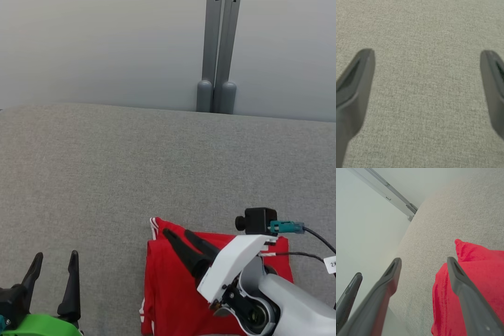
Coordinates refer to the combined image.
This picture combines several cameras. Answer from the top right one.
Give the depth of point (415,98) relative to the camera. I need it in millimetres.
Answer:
249 mm
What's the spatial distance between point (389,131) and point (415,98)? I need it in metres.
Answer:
0.042 m
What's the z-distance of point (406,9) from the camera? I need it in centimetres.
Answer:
36.0 cm
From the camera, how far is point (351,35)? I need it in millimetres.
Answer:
301 mm
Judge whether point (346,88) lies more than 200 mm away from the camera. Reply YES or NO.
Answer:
NO
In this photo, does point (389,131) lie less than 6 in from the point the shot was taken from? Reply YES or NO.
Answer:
NO
